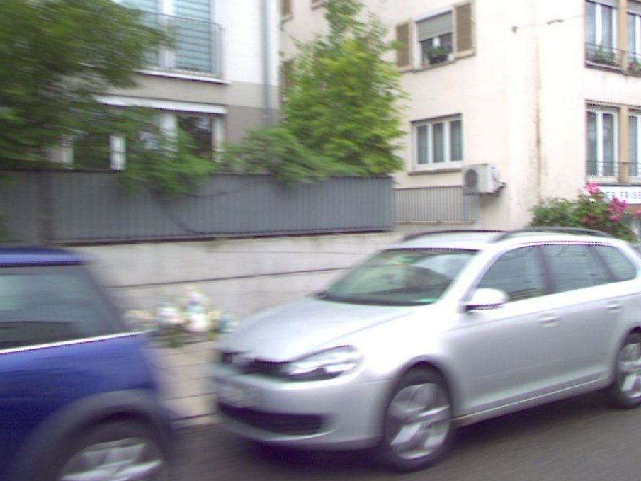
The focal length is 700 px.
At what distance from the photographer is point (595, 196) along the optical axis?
14783 millimetres

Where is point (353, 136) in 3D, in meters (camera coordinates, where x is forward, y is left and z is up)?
(11.53, -0.55, 1.65)

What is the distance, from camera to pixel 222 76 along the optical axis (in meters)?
13.3

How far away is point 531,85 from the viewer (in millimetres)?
17225

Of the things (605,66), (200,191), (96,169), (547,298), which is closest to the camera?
(547,298)

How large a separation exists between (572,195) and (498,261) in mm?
12199

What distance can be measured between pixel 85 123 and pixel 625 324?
225 inches

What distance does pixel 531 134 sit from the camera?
1729 cm

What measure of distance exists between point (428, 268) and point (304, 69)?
309 inches

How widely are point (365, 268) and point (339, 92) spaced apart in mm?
6484

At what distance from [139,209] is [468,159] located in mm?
11084

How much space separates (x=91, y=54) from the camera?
7511 mm

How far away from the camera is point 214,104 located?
43.2ft

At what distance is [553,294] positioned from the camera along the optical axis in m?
5.40

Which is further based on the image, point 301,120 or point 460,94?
point 460,94

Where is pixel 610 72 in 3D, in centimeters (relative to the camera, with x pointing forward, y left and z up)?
(1723, -713, 398)

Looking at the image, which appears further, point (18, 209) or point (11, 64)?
point (18, 209)

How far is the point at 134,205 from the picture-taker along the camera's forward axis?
8.87m

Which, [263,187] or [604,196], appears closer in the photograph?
[263,187]

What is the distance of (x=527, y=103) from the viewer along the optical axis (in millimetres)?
17205

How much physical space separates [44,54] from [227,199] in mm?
3176

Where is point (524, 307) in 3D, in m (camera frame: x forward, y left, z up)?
(5.08, -1.46, -0.46)

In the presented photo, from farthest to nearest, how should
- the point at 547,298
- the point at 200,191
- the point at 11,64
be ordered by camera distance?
the point at 200,191 > the point at 11,64 > the point at 547,298
